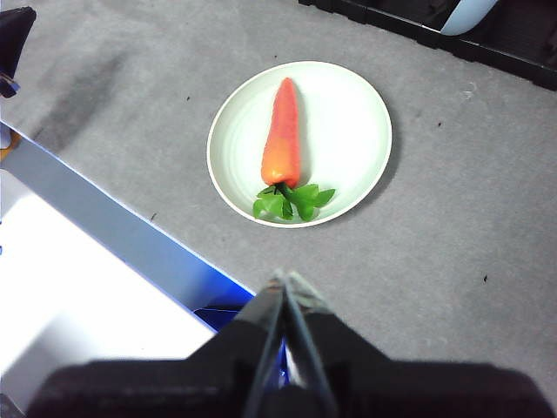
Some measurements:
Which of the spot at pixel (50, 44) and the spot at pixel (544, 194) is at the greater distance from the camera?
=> the spot at pixel (50, 44)
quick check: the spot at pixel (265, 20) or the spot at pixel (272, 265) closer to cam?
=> the spot at pixel (272, 265)
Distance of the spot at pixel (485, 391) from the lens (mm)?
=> 54 millimeters
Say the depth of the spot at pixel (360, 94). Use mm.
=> 424 millimeters
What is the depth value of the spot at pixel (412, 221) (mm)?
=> 386 millimeters
